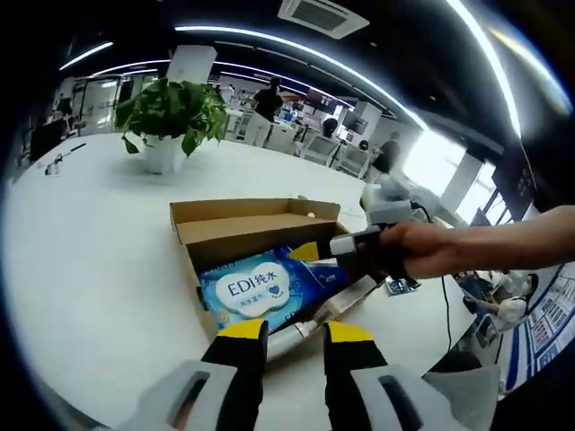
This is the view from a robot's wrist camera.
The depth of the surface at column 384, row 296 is 386 mm.
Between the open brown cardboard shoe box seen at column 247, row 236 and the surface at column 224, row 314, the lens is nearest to the surface at column 224, row 314.
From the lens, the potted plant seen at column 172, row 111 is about 288 mm away.
